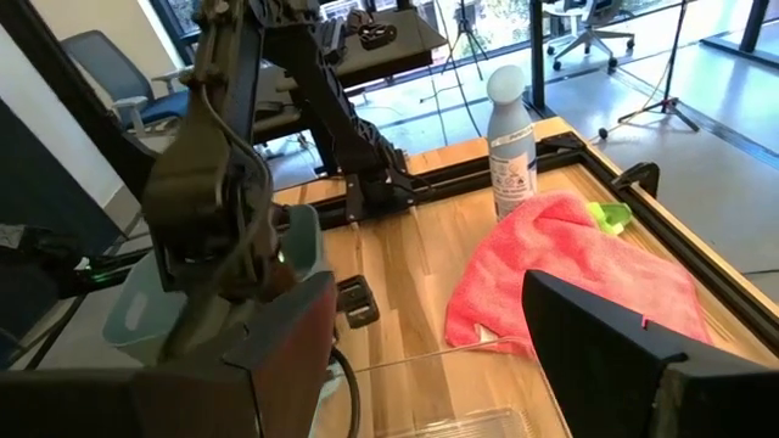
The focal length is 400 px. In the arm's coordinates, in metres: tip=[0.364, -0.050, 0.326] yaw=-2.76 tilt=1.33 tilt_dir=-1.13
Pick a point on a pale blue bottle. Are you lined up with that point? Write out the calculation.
Pale blue bottle: at (513, 145)
Where the gripper would land if it went straight down: below the image
Error right in the image ≈ 0.100 m
Error up in the image ≈ 0.373 m
Image right, in the arm's axes = (cos(yaw), sin(yaw)) = (cos(-2.76), sin(-2.76)) = (-0.928, -0.372)
Image up, in the arm's axes = (-sin(yaw), cos(yaw)) = (0.372, -0.928)
Move = error right * image right + error up * image up = 0.100 * (-0.928, -0.372) + 0.373 * (0.372, -0.928) = (0.046, -0.383) m
Goal = tip + move = (0.364, -0.050) + (0.046, -0.383) = (0.410, -0.433) m
Distance to move = sqrt(0.046^2 + (-0.383)^2) = 0.386 m
Lined up (within 0.02 m)? 0.386 >= 0.02, so no
